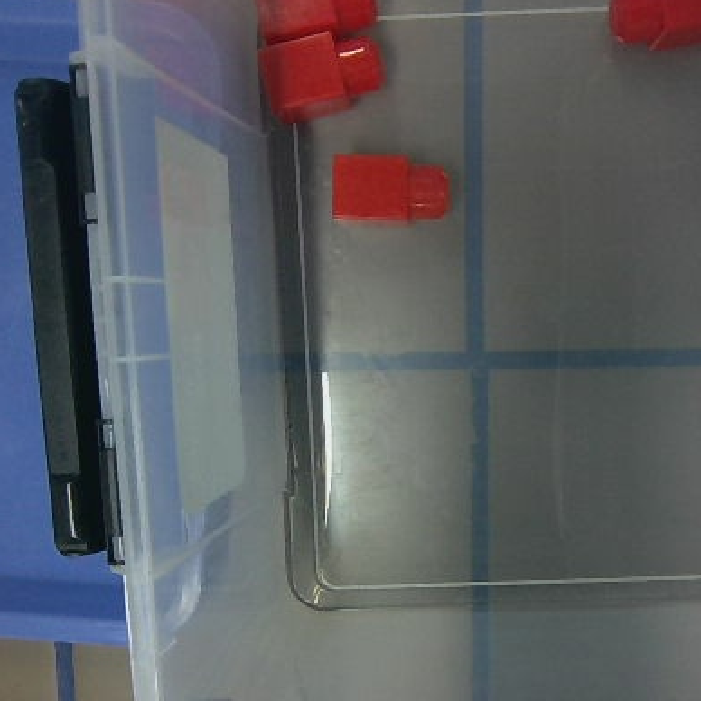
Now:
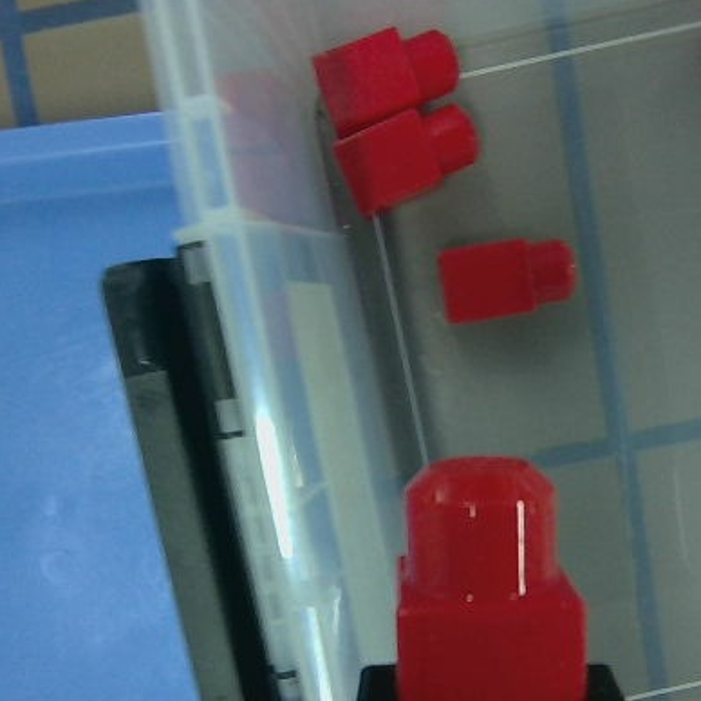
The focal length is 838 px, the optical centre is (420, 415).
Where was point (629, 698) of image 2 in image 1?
[452, 584]
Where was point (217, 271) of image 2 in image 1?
[92, 88]
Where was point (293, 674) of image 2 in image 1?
[113, 422]
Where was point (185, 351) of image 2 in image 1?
[71, 158]
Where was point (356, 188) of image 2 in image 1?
[273, 91]
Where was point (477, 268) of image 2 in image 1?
[363, 175]
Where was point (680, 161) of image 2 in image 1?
[561, 123]
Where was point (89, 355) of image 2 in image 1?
hidden
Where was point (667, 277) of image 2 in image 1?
[536, 220]
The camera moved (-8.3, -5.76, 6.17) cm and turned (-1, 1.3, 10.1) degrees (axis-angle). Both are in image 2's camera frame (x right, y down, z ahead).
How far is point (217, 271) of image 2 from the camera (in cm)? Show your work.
Match in image 1: (92, 88)
Lens distortion: small
With the camera's turn undone = (92, 88) rotated by (1, -1.3, -10.1) degrees = (13, 133)
Disparity in x = 13 - 217 = -204 px
Pixels from centre = 13 - 420 = -407 px
Depth = (focal length * move right - pixels from centre * move ahead) / disparity = (838 * (-8.3) - (-407) * 6.17) / (-204) = (-6955.4 - (-2511.19)) / (-204) = -4444.21 / (-204) = 21.8 cm
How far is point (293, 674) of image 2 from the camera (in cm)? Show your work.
Match in image 1: (113, 422)
Lens distortion: small
With the camera's turn undone = (113, 422) rotated by (1, -1.3, -10.1) degrees = (96, 463)
Disparity in y = 463 - 674 = -211 px
Pixels from centre = 463 - 415 = 48 px
Depth = (focal length * move down - pixels from centre * move ahead) / disparity = (838 * (-5.76) - 48 * 6.17) / (-211) = (-4826.88 - 296.16) / (-211) = -5123.04 / (-211) = 24.3 cm
